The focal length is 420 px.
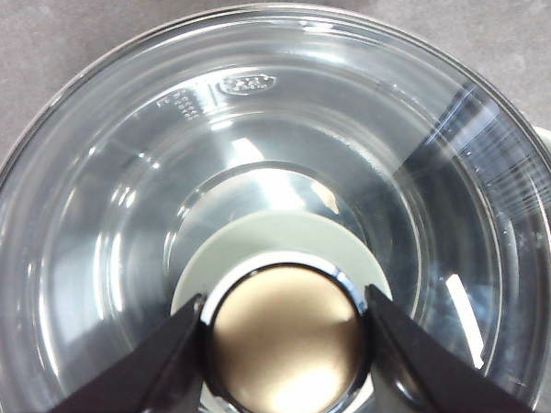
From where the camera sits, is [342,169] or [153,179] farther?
[342,169]

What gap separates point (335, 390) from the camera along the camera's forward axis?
11.1cm

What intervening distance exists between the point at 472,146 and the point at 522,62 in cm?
17.7

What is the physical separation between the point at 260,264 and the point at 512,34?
31.7 centimetres

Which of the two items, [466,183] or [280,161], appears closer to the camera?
[466,183]

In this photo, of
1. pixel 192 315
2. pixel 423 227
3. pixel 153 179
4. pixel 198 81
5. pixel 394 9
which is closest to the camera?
pixel 192 315

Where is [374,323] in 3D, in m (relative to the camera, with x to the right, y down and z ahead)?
(0.025, 0.030, 0.106)

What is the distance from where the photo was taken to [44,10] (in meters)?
0.31

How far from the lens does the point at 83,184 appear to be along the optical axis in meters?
0.19

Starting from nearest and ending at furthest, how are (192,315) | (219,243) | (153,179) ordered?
1. (192,315)
2. (219,243)
3. (153,179)

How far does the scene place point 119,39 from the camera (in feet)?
1.01

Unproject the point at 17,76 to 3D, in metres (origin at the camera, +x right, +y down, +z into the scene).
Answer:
(-0.186, -0.094, 0.309)

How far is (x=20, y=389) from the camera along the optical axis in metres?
0.18

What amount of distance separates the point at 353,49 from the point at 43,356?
0.19 metres

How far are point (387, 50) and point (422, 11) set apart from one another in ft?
0.56

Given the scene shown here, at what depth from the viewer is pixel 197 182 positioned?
26.8 centimetres

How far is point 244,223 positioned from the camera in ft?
0.59

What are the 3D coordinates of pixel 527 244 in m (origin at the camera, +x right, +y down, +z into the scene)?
(0.117, 0.018, 0.191)

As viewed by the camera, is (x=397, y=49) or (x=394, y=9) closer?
(x=397, y=49)

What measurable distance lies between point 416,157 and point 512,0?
0.19 meters

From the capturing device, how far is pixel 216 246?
168 mm

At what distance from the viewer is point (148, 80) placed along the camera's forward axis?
17.9cm

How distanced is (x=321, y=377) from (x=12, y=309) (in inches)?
5.41
